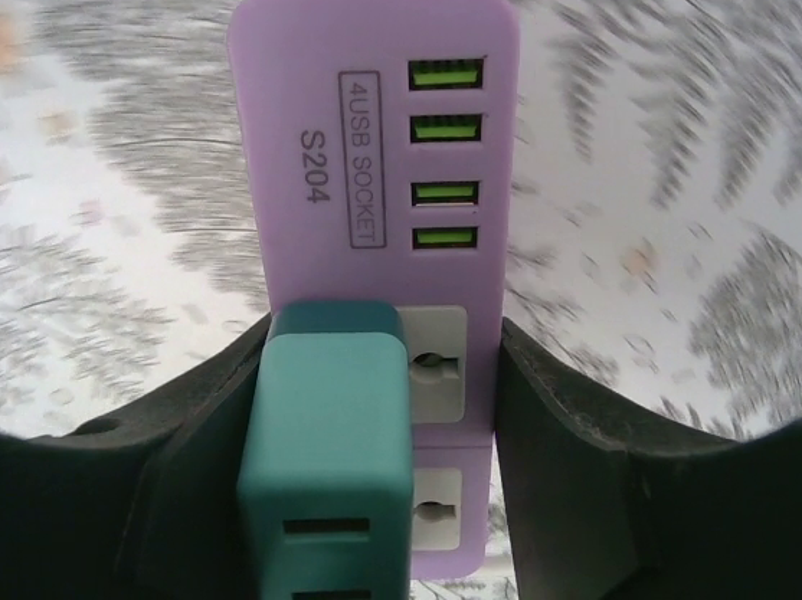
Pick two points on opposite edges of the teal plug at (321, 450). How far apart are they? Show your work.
Physical size ≈ 2.6 cm
Edges: (244, 450), (412, 450)
Size in pixels = 412 - 244 = 168 px
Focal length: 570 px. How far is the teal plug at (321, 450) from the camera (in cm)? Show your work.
Distance from the camera = focal length × physical size / size in pixels = 570 × 2.6 / 168 = 8.8 cm
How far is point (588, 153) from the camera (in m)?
0.170
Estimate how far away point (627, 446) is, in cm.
6.3
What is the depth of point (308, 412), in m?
0.092
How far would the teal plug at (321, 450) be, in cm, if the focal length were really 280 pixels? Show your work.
Distance from the camera = focal length × physical size / size in pixels = 280 × 2.6 / 168 = 4.3 cm
